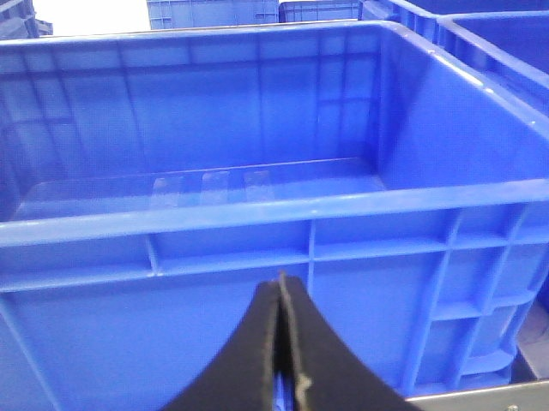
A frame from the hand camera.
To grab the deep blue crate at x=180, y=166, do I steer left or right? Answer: Left.
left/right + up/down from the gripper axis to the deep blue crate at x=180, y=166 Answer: Left 11.5 cm, down 7.3 cm.
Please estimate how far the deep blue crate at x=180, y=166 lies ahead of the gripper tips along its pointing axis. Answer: 38.6 cm.
